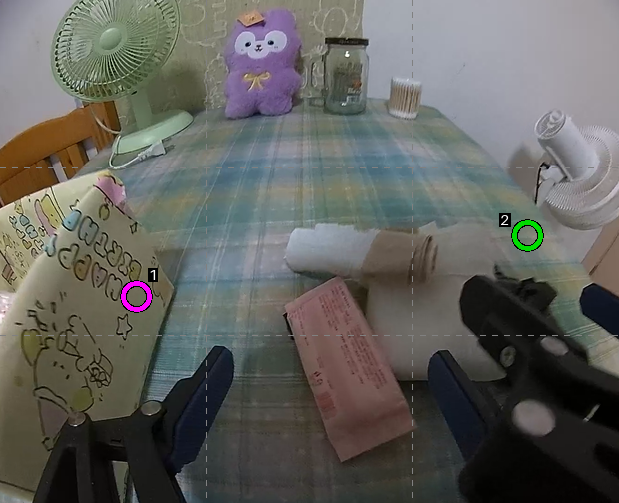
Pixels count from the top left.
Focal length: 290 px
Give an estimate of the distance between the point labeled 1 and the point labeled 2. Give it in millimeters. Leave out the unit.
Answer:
316
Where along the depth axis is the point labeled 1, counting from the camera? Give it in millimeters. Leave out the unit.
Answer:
136
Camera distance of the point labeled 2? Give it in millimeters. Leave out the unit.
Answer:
217
